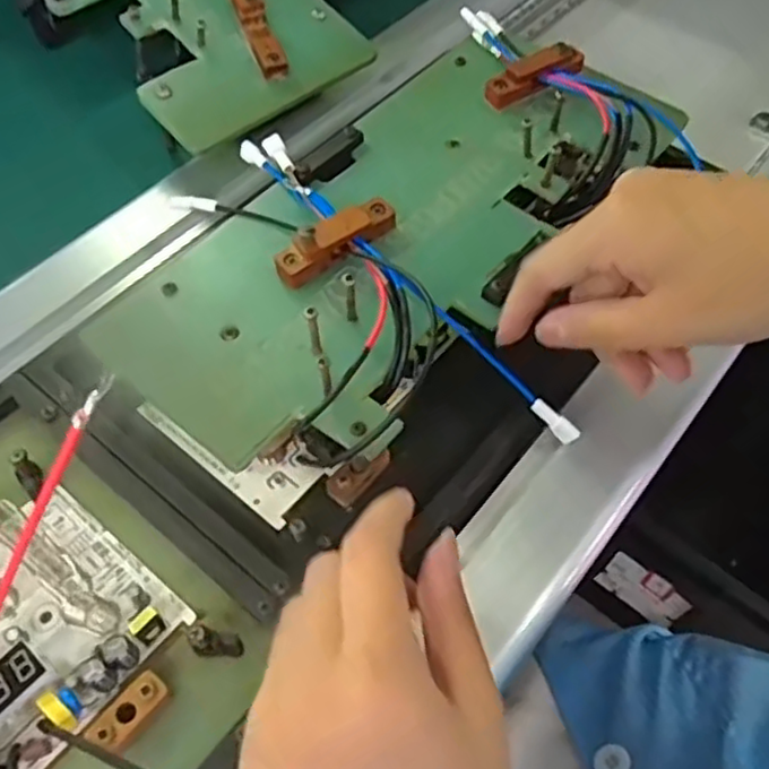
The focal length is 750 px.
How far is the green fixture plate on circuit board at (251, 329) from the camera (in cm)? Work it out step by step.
Opposite edges: (165, 415), (584, 99)
Physical size: about 24.5 cm
Apparent size = sqrt((584 - 165)^2 + (415 - 99)^2) = 525 px
Depth = focal length * physical size / apparent size = 750 * 24.5 / 525 = 35.0 cm
